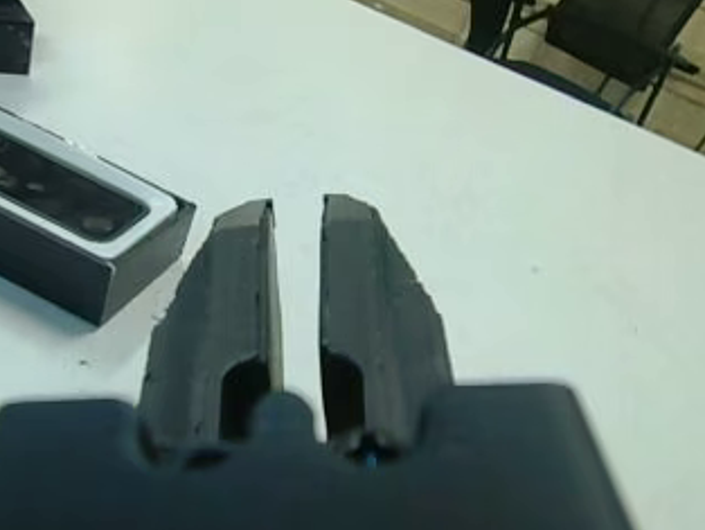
1. Camera distance of the spot at x=629, y=95? Measure in cm.
272.1 cm.
2. Estimate, in the real 3D scene, the distance from the spot at x=645, y=86 to the spot at x=145, y=64. Measure in cm.
264.7 cm.
3. Camera distance of the spot at x=21, y=204? Measure in cm.
17.9 cm.
4. How far away does the spot at x=645, y=86 sit from the point where this was shot? Measure in cm.
262.5 cm.
5. Quick one: the spot at x=300, y=246 nearer the lens than the spot at x=79, y=1? Return a boolean.
True
